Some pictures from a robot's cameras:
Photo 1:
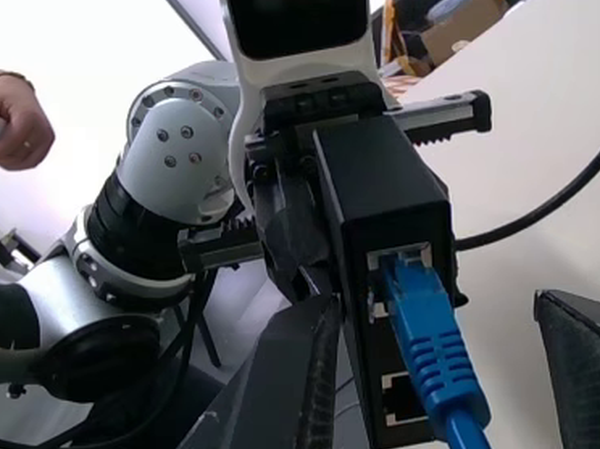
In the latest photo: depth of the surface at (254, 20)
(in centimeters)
approx. 17.0 cm
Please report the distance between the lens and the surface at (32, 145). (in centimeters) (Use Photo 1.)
approx. 75.3 cm
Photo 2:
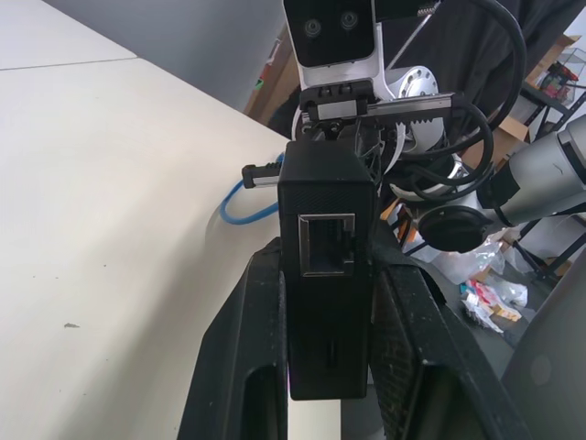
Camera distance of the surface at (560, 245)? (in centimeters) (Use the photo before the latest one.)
approx. 30.8 cm
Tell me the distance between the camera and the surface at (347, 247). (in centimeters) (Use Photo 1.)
approx. 11.9 cm
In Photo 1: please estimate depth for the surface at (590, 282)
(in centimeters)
approx. 27.6 cm
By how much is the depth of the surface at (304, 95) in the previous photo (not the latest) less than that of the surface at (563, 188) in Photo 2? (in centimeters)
10.7 cm
